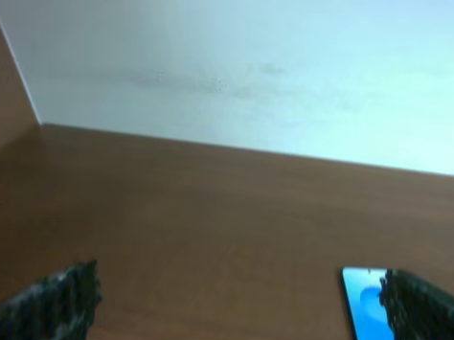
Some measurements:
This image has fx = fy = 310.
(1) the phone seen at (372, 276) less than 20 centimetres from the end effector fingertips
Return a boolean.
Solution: False
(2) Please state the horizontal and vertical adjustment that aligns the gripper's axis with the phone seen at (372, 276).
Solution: Right by 16.0 centimetres, down by 21.8 centimetres
